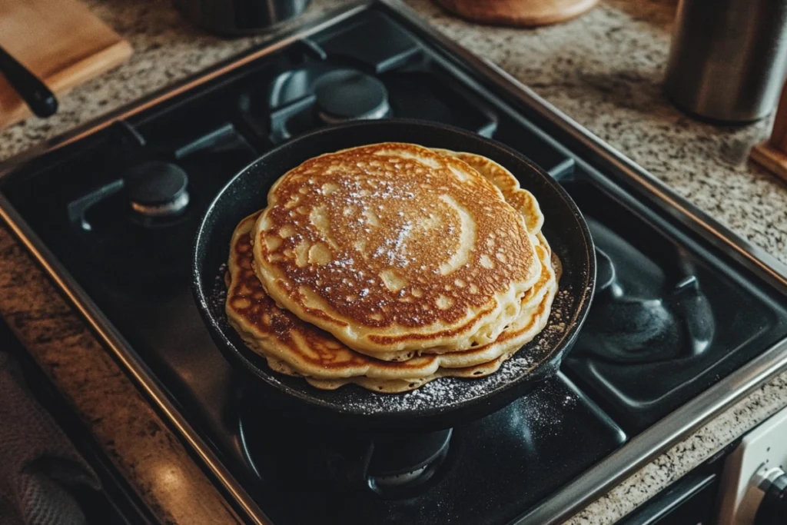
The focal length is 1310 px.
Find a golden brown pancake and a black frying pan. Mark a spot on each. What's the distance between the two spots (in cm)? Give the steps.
Golden brown pancake: pixel (344, 360), depth ≈ 81.1 cm
Black frying pan: pixel (441, 390), depth ≈ 81.4 cm
Offset in the image plane ≈ 6.3 cm
Depth offset = 81.4 - 81.1 = 0.3 cm
Straight-line distance = √(offset in the image plane² + depth offset²) = √(6.3² + 0.3²) = 6.3 cm
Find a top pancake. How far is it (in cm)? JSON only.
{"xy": [393, 251], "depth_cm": 85.2}
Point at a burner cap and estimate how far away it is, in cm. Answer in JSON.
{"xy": [350, 97], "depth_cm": 106.7}
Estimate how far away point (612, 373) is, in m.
0.89
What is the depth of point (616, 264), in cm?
97.3
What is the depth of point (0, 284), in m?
0.98
